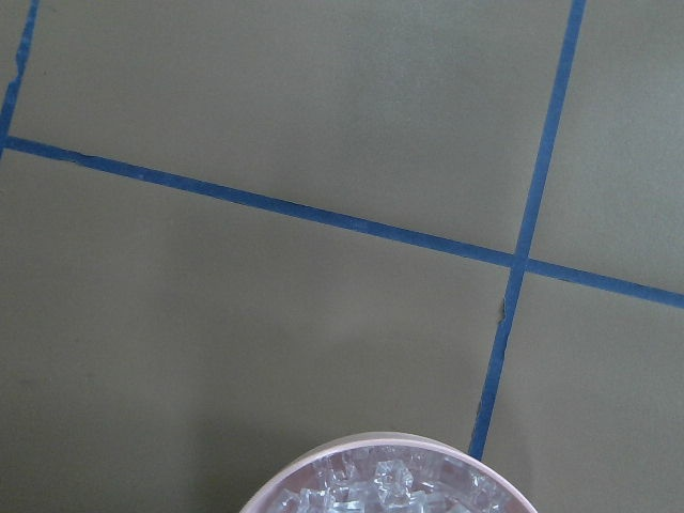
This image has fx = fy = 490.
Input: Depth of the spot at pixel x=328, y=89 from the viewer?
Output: 14.8 inches
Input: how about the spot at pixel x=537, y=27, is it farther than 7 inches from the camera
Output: yes
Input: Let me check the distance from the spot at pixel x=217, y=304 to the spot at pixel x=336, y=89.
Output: 7.3 inches
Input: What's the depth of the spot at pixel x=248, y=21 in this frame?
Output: 14.9 inches
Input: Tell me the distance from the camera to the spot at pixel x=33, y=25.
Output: 15.0 inches
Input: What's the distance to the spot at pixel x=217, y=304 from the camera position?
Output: 14.6 inches
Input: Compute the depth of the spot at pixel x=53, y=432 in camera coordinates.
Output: 14.5 inches
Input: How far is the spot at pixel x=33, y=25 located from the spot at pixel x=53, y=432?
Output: 12.3 inches
